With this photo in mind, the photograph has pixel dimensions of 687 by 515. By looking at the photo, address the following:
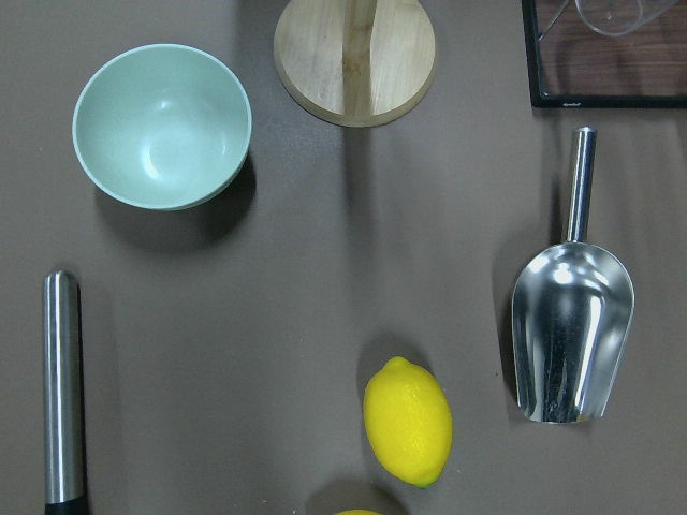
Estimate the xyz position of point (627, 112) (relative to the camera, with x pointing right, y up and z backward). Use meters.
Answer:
(0.265, 0.135, -0.464)

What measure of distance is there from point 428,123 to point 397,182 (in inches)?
2.52

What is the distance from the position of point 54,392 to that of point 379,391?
0.801 ft

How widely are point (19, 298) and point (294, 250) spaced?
0.744ft

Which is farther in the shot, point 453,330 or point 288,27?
point 288,27

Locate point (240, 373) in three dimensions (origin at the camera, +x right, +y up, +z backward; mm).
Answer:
(-84, -96, -403)

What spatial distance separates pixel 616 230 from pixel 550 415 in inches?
6.91

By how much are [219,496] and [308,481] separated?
7.0cm

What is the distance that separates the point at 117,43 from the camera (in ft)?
1.473

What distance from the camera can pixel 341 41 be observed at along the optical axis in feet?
1.479

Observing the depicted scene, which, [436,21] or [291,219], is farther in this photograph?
[436,21]

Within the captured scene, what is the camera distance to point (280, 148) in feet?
1.443

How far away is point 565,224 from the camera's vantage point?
1.331 feet

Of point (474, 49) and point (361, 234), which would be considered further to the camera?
point (474, 49)

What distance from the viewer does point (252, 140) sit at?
1.443 feet

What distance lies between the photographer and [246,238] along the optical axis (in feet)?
1.389

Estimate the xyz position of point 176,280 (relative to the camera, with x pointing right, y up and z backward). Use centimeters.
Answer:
(-14.0, -2.1, -41.4)

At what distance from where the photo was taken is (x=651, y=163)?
456 mm

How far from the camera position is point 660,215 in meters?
0.448

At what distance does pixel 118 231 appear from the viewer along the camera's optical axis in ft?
1.373

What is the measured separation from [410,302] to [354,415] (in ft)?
0.341
